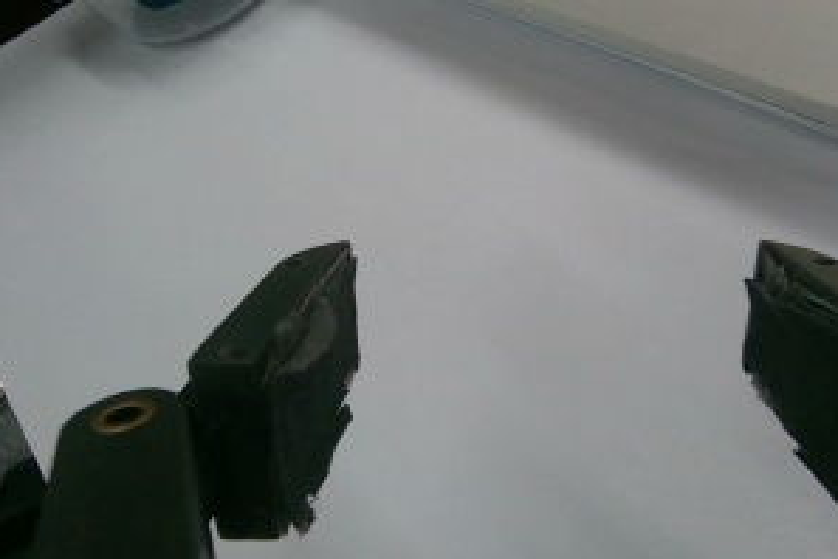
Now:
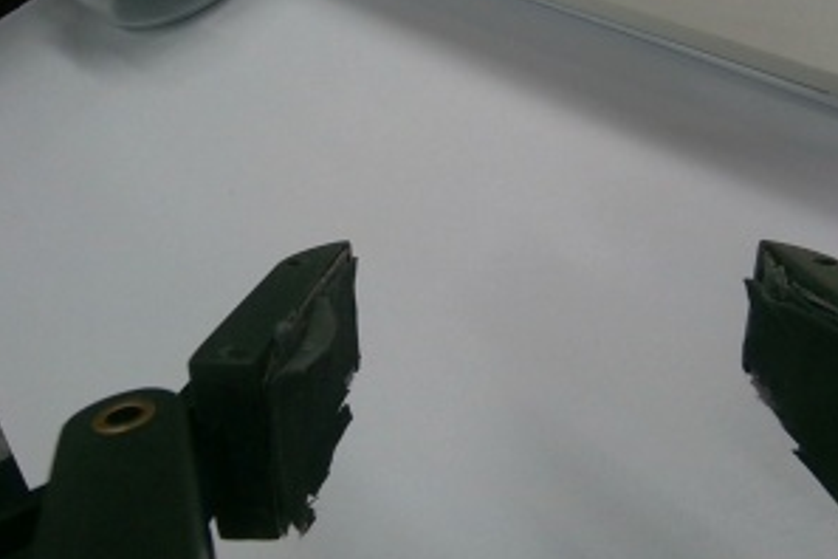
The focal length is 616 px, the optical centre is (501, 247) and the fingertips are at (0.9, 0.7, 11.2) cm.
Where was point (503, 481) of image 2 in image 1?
[503, 485]
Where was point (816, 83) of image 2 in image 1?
[810, 112]
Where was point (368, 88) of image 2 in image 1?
[379, 107]
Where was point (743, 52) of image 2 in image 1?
[741, 81]
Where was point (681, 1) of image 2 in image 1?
[683, 31]
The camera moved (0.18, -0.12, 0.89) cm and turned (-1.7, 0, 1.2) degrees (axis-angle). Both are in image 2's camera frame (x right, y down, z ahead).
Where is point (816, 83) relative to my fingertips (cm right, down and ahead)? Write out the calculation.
Same point in image 1: (810, 112)
Lens distortion: small
Corrected for the turn = (810, 112) rotated by (1.7, 0, -1.2) degrees = (809, 86)
Parallax in x = 809 - 816 = -7 px, too small to triangulate
Depth ~ 22.7 cm
Right of the camera = (x - centre x) * depth / focal length = (816 - 501) * 22.7 / 616 = 11.6 cm
Down from the camera = (y - centre y) * depth / focal length = (83 - 247) * 22.7 / 616 = -6.0 cm
Offset = (right, down, depth) - fingertips = (11.6, -6.0, 22.7) - (0.9, 0.7, 11.2) = (10.7, -6.7, 11.5) cm
Is that point where the fingertips would close? no
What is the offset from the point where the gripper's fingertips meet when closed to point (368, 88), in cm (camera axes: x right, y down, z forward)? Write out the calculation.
Same point in image 1: (379, 107)
Lens distortion: small
Corrected for the turn = (379, 107) rotated by (1.7, 0, -1.2) degrees = (375, 90)
Parallax in x = 375 - 368 = 7 px, too small to triangulate
Depth ~ 30.1 cm
Right of the camera = (x - centre x) * depth / focal length = (368 - 501) * 30.1 / 616 = -6.5 cm
Down from the camera = (y - centre y) * depth / focal length = (88 - 247) * 30.1 / 616 = -7.8 cm
Offset = (right, down, depth) - fingertips = (-6.5, -7.8, 30.1) - (0.9, 0.7, 11.2) = (-7.4, -8.5, 18.9) cm
Is that point where the fingertips would close? no
